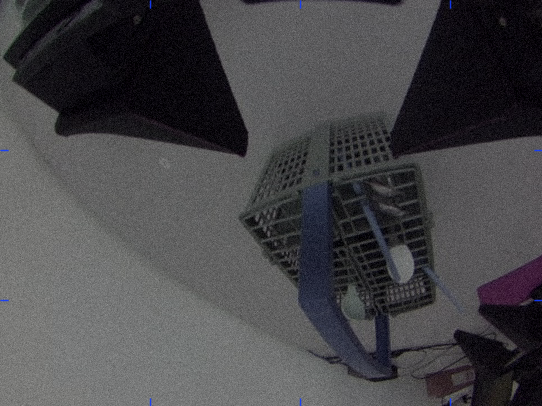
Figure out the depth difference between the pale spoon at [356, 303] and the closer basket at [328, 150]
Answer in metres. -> Approximately 0.043 m
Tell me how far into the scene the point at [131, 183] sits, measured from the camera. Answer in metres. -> Approximately 0.387 m
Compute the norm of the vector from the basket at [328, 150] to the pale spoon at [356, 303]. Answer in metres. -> Approximately 0.167 m
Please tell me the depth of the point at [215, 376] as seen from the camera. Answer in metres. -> Approximately 0.507 m
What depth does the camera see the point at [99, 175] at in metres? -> Approximately 0.391 m
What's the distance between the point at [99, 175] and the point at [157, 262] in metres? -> Approximately 0.236 m
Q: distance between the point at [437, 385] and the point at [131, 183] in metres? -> Approximately 2.227 m
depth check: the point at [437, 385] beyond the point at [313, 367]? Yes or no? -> Yes
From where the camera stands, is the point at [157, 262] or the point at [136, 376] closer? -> The point at [136, 376]
